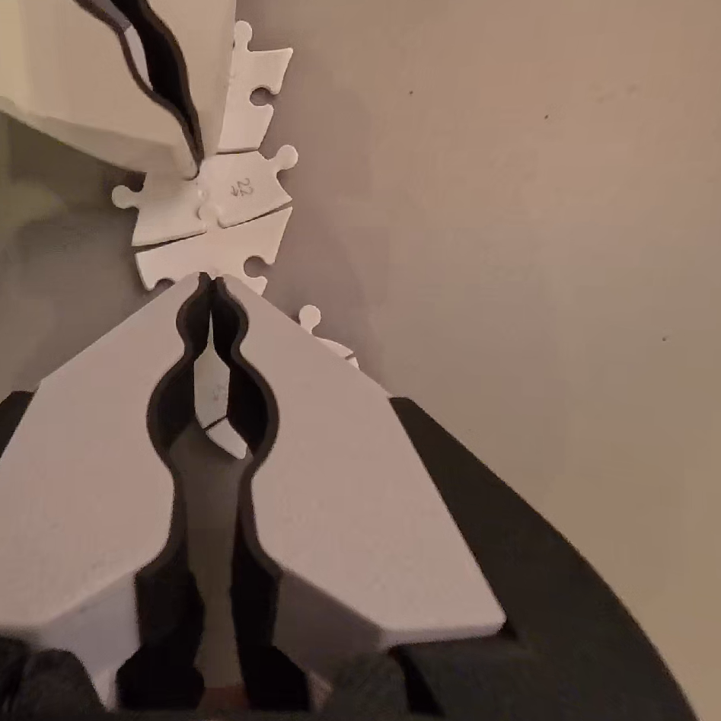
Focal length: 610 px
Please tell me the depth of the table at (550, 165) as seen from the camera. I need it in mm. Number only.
173
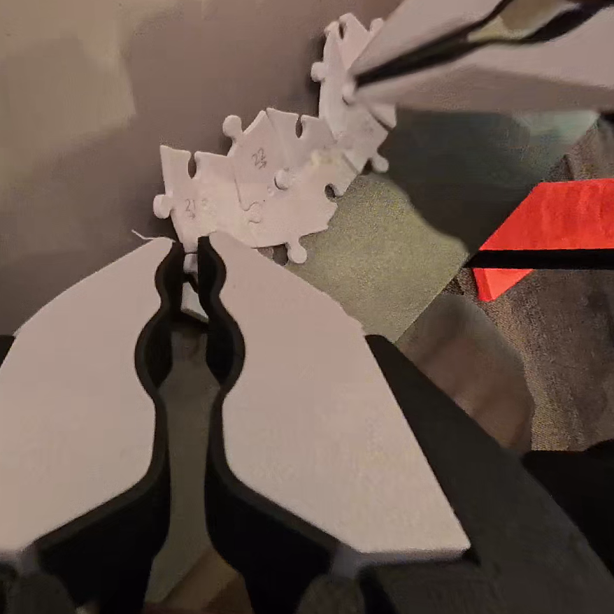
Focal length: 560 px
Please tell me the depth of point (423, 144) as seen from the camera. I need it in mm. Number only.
219
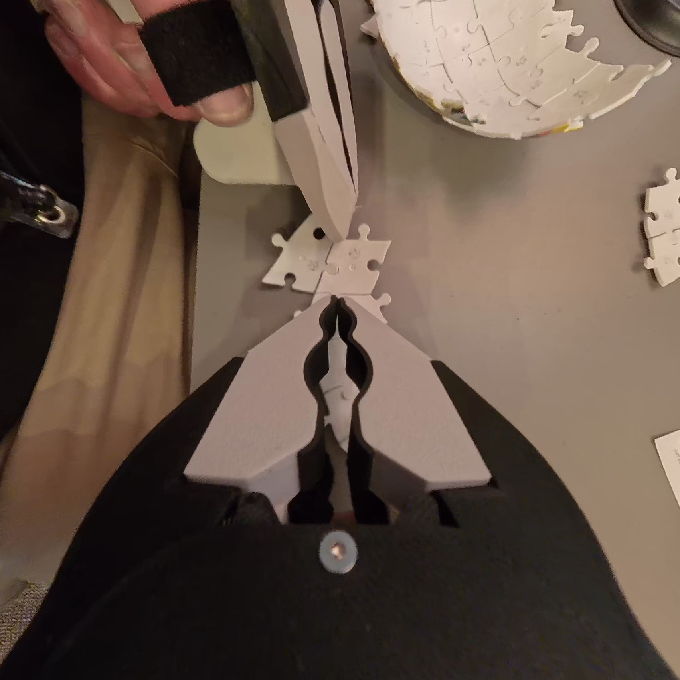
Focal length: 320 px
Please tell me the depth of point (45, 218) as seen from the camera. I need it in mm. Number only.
111
